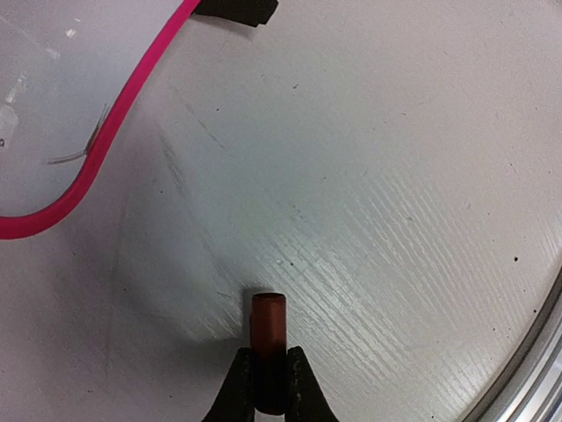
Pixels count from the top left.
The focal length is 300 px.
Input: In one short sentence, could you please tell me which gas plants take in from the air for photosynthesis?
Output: Plants take in carbon dioxide for photosynthesis.
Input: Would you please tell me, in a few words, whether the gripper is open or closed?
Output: Closed around an object.
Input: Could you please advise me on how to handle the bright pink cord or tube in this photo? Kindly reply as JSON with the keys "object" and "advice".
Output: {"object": "bright pink cord or tube", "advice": "Hold it gently and avoid pulling hard, pinching or sharply bending it."}
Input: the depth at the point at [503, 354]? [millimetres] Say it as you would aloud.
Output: One hundred fourteen millimetres
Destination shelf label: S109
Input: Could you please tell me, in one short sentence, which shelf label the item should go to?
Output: The item should go to shelf S109.
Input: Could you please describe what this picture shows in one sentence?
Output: Dark gripper fingers hold a small red-brown cylinder over a scuffed, pale surface, with a curved pink cord or tube and a black object near the top left and a metallic curved edge at the lower right.
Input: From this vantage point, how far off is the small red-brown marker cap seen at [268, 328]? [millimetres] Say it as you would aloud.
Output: Eighty-nine millimetres
